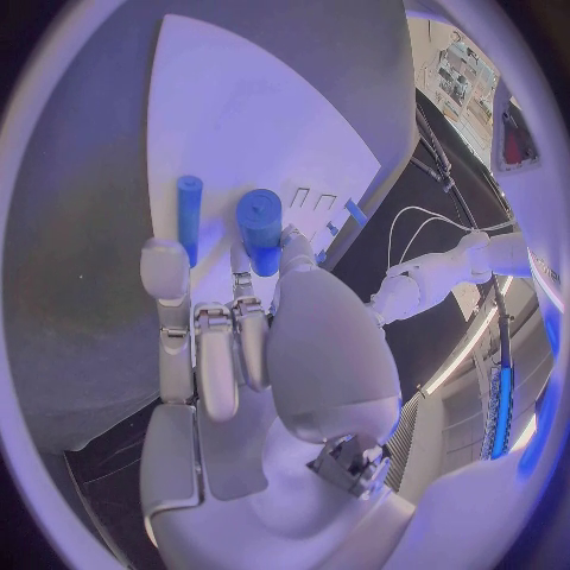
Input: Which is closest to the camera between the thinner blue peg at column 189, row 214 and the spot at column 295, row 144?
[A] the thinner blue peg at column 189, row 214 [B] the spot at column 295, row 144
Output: [A] the thinner blue peg at column 189, row 214
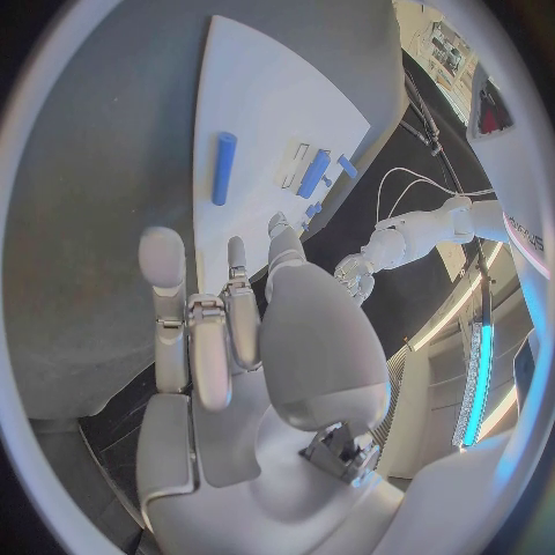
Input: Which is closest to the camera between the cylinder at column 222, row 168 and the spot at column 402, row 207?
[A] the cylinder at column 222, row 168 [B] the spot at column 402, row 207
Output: [A] the cylinder at column 222, row 168
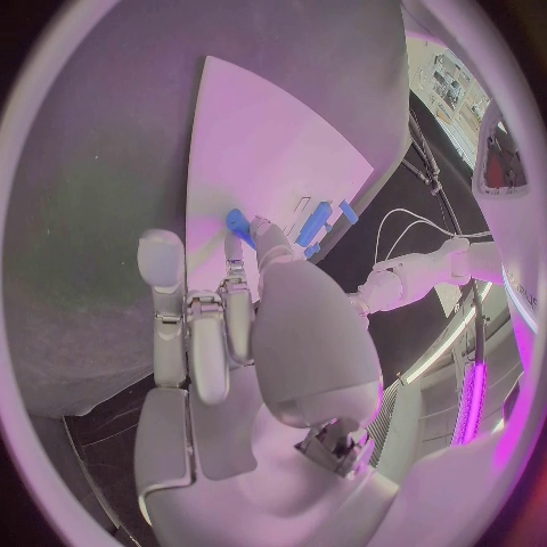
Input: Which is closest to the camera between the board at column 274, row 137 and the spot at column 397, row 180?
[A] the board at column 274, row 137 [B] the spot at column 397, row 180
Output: [A] the board at column 274, row 137
